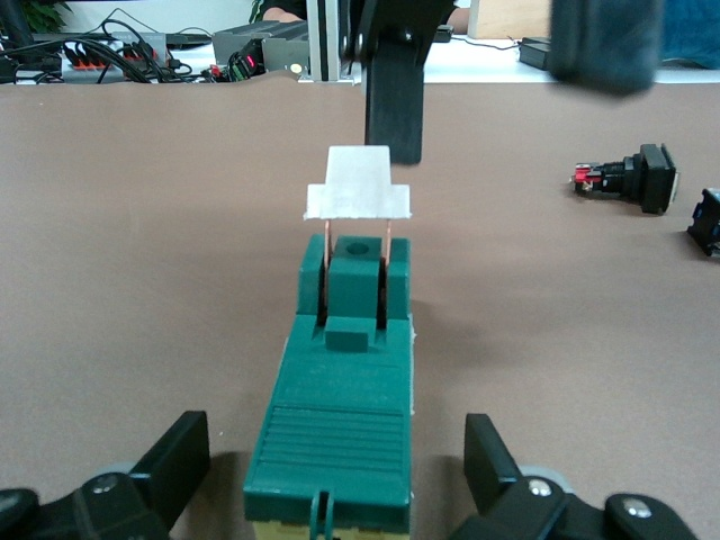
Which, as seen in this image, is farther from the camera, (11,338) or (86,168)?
(86,168)

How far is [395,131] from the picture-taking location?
0.596 ft

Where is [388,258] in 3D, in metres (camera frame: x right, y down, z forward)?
(0.010, -0.006, 0.167)

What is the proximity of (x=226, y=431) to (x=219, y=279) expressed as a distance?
100 mm

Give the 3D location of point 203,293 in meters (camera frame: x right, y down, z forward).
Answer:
(-0.085, 0.010, 0.229)

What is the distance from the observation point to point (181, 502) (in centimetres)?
13.0

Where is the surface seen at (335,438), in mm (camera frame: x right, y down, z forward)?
(-8, 46, 122)

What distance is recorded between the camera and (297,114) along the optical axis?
1.673 feet

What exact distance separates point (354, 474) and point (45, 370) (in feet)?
0.496

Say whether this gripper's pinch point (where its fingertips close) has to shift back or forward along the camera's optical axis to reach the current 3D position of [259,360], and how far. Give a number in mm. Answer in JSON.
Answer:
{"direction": "forward", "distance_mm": 25}

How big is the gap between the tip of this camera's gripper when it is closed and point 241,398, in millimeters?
41

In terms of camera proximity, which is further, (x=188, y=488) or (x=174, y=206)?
(x=174, y=206)

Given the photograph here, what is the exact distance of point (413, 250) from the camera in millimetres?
262

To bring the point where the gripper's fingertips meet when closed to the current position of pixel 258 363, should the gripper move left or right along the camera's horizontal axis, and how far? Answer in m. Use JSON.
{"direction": "left", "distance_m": 0.035}

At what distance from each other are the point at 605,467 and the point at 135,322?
207 millimetres

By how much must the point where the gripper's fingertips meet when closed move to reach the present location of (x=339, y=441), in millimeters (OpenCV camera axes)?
(4, -16, -43)

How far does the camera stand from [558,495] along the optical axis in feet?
0.332

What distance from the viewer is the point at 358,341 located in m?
0.147

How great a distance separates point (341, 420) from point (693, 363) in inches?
6.31

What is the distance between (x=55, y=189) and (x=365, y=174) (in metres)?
0.299

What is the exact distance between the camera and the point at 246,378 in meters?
0.181

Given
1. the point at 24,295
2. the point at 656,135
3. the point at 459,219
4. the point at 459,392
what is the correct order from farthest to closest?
the point at 656,135, the point at 459,219, the point at 24,295, the point at 459,392

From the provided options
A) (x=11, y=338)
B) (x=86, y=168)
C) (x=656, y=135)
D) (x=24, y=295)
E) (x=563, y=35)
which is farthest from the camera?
(x=656, y=135)

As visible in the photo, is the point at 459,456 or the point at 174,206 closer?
the point at 459,456

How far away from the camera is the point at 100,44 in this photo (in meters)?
0.688

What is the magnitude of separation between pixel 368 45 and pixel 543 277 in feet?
0.491

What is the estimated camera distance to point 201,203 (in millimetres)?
318
